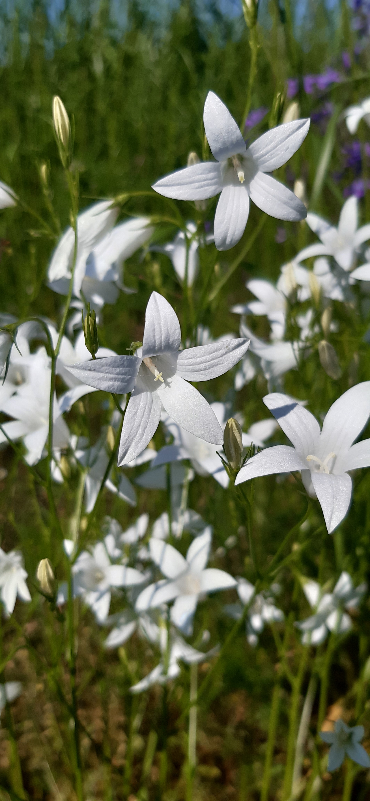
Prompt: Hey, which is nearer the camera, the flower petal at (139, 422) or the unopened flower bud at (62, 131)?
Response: flower petal

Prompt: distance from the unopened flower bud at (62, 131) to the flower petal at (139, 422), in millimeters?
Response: 76

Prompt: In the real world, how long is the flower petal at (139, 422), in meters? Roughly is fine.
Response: 0.02

